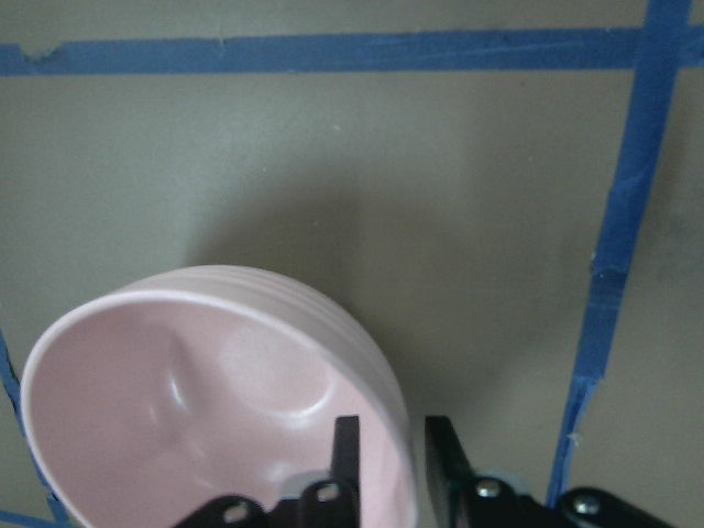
Seen from the camera, of point (496, 133) and point (114, 351) the further one is point (114, 351).
Seen from the camera, of point (617, 308) and point (580, 108) the further one is point (617, 308).
Seen from the camera, of point (34, 248) and point (466, 479) the further one is point (34, 248).
Looking through the camera, point (101, 185) is about 17.8 centimeters away.
Point (466, 479) and point (34, 248) are 17.8 centimeters apart.
